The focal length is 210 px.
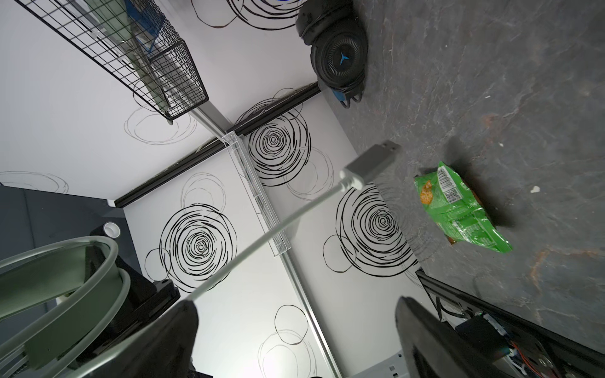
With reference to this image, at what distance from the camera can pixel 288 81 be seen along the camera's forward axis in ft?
2.588

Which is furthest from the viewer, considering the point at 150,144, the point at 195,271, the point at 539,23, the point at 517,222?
the point at 195,271

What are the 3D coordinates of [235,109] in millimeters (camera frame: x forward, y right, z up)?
(791, -227, 277)

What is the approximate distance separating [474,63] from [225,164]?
80.7 centimetres

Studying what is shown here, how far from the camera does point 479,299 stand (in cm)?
42.3

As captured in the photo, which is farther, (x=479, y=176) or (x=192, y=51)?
(x=192, y=51)

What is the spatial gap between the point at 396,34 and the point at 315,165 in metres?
0.533

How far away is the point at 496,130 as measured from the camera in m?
0.233

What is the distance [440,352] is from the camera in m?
0.066

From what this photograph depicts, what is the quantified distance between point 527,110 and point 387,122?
258 millimetres

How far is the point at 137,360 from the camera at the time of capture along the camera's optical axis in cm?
6.2

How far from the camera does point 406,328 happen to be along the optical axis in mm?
87

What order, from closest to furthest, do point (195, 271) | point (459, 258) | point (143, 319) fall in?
point (143, 319) < point (459, 258) < point (195, 271)

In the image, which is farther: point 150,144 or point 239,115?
point 239,115

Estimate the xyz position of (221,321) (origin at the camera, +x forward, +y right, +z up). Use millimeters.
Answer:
(769, -272, -456)

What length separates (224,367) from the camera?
29.23 inches

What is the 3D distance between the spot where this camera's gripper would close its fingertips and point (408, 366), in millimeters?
51

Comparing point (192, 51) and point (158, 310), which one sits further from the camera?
point (192, 51)

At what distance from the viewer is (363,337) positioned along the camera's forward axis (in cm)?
70.1

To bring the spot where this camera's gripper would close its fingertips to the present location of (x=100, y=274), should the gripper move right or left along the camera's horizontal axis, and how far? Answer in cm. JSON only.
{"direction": "left", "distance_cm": 17.7}

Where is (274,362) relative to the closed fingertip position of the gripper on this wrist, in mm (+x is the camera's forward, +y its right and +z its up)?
(628, -71, -509)

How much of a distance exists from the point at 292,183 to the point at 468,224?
59.2cm

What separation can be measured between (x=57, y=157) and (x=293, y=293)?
0.798 metres

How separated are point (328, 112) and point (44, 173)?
0.917 m

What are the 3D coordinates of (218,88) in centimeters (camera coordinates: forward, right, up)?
(67.2, -24.5, 29.5)

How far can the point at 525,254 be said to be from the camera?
0.891 feet

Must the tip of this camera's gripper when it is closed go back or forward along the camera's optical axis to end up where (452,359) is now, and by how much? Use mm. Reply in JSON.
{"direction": "back", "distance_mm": 33}
